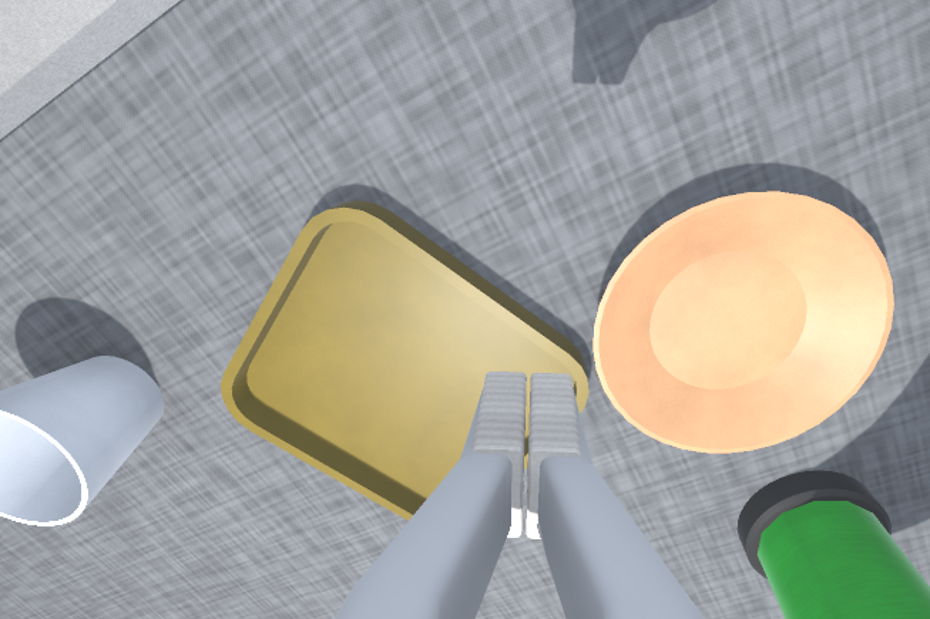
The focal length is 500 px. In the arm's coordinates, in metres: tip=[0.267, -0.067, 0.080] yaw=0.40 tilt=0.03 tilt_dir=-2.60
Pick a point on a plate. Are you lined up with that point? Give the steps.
Plate: pixel (744, 322)
Where the gripper would land: (542, 234)
Gap right in the picture ≈ 0.115 m
Gap up in the picture ≈ -0.044 m
Picture right, in the arm's axes = (cos(yaw), sin(yaw)) = (cos(0.40), sin(0.40)) = (0.921, 0.389)
Picture up, in the arm's axes = (-sin(yaw), cos(yaw)) = (-0.389, 0.921)
Move = gap right * picture right + gap up * picture up = 0.115 * (0.921, 0.389) + (-0.044) * (-0.389, 0.921) = (0.123, 0.004) m
Goal = tip + move = (0.267, -0.067) + (0.123, 0.004) = (0.390, -0.063) m
Length of the move = sqrt(0.123^2 + 0.004^2) = 0.123 m
Lined up (within 0.02 m)? 0.123 >= 0.02, so no
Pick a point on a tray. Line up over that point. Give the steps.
Tray: pixel (382, 355)
Where the gripper would land: (542, 234)
Gap right in the picture ≈ -0.094 m
Gap up in the picture ≈ -0.076 m
Picture right, in the arm's axes = (cos(yaw), sin(yaw)) = (cos(0.40), sin(0.40)) = (0.921, 0.389)
Picture up, in the arm's axes = (-sin(yaw), cos(yaw)) = (-0.389, 0.921)
Move = gap right * picture right + gap up * picture up = -0.094 * (0.921, 0.389) + (-0.076) * (-0.389, 0.921) = (-0.057, -0.107) m
Goal = tip + move = (0.267, -0.067) + (-0.057, -0.107) = (0.210, -0.174) m
Length of the move = sqrt((-0.057)^2 + (-0.107)^2) = 0.121 m
Already lined up (within 0.02 m)? 0.121 >= 0.02, so no
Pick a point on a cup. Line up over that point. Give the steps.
Cup: pixel (27, 464)
Where the gripper would land: (542, 234)
Gap right in the picture ≈ -0.302 m
Gap up in the picture ≈ -0.138 m
Picture right, in the arm's axes = (cos(yaw), sin(yaw)) = (cos(0.40), sin(0.40)) = (0.921, 0.389)
Picture up, in the arm's axes = (-sin(yaw), cos(yaw)) = (-0.389, 0.921)
Move = gap right * picture right + gap up * picture up = -0.302 * (0.921, 0.389) + (-0.138) * (-0.389, 0.921) = (-0.224, -0.245) m
Goal = tip + move = (0.267, -0.067) + (-0.224, -0.245) = (0.043, -0.312) m
Length of the move = sqrt((-0.224)^2 + (-0.245)^2) = 0.332 m
Already lined up (within 0.02 m)? 0.332 >= 0.02, so no
